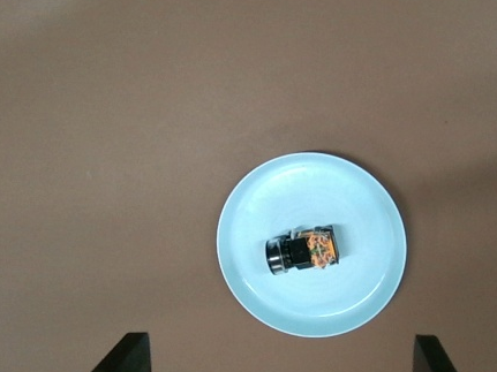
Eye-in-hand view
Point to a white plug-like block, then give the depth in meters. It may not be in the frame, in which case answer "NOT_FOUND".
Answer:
NOT_FOUND
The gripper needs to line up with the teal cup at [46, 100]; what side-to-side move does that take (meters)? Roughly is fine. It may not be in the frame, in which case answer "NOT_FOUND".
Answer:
NOT_FOUND
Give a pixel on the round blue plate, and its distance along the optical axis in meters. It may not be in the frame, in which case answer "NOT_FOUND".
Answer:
[353, 288], 0.45 meters
